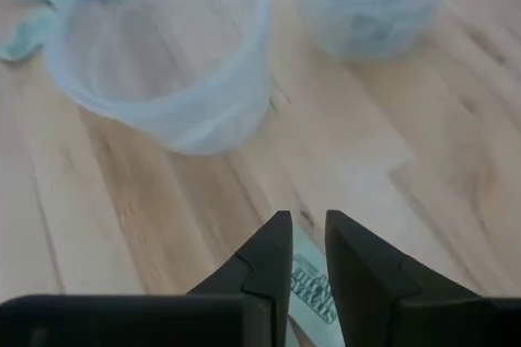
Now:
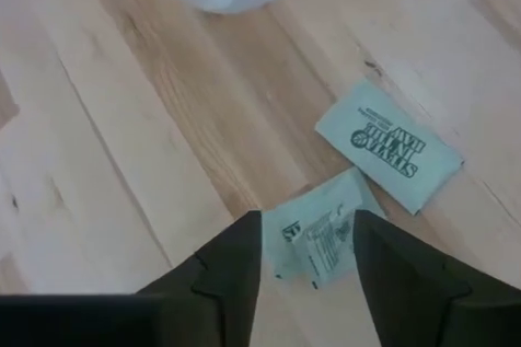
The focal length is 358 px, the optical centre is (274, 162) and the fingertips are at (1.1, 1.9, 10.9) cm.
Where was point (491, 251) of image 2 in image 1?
out of view
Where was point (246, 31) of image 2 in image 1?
[205, 172]
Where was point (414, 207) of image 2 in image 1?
out of view
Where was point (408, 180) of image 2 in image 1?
[328, 326]
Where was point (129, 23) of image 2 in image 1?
[105, 148]
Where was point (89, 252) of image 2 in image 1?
out of view
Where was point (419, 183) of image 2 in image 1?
[337, 331]
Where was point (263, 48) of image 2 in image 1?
[216, 188]
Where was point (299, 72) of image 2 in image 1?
[244, 213]
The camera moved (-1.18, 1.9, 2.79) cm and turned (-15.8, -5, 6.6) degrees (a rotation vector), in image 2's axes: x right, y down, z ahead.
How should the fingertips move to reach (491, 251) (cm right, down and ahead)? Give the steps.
Same point in image 1: out of view, so can't triangulate
Depth ≈ 15.6 cm
Right of the camera = (x - centre x) * depth / focal length = (491 - 274) * 15.6 / 358 = 9.5 cm
Down from the camera = (y - centre y) * depth / focal length = (251 - 162) * 15.6 / 358 = 3.9 cm
From the fingertips = (right, down, depth) - fingertips = (9.5, 3.9, 15.6) - (1.1, 1.9, 10.9) = (8.4, 2.0, 4.7) cm
Between the fingers? no
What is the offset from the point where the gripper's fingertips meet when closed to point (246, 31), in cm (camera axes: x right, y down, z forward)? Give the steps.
Same point in image 1: (205, 172)
Lens distortion: small
Without the rotation = (205, 172) rotated by (15.8, 5, -6.6) degrees = (231, 78)
Disparity in y = 78 - 31 = 47 px
Pixels from centre = 78 - 162 = -84 px
Depth = (focal length * move down - pixels from centre * move ahead) / disparity = (358 * 1.9 - (-84) * 2.79) / 47 = (680.2 - (-234.36)) / 47 = 914.56 / 47 = 19.5 cm
Right of the camera = (x - centre x) * depth / focal length = (246 - 274) * 19.5 / 358 = -1.5 cm
Down from the camera = (y - centre y) * depth / focal length = (31 - 162) * 19.5 / 358 = -7.1 cm
From the fingertips = (right, down, depth) - fingertips = (-1.5, -7.1, 19.5) - (1.1, 1.9, 10.9) = (-2.6, -9.0, 8.6) cm
Between the fingers? no
